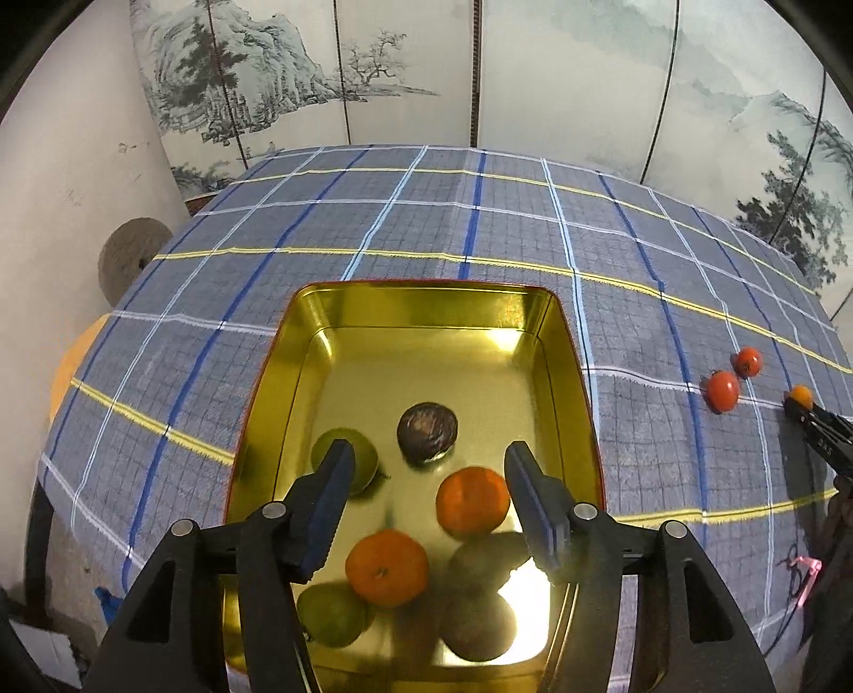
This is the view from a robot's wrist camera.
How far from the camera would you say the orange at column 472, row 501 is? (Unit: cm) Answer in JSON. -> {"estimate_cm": 14.5}
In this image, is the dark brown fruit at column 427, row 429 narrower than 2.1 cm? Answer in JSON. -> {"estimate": false}
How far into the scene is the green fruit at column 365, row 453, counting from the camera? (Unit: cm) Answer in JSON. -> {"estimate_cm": 16.4}
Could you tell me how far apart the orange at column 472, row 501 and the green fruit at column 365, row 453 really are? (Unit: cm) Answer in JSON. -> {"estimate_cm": 6.0}
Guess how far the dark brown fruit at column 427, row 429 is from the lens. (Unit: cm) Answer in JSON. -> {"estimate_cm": 17.6}
